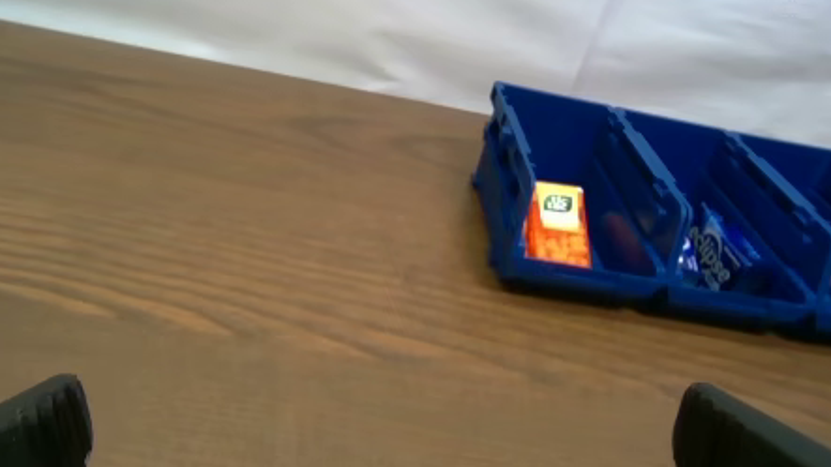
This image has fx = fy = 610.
How big is the sideways gap from the hand to the orange packet, and which way? Spell it out.
=> right ten centimetres
What forward advance puts the fingertips level with the orange packet? Spell it out.
=> twenty-seven centimetres
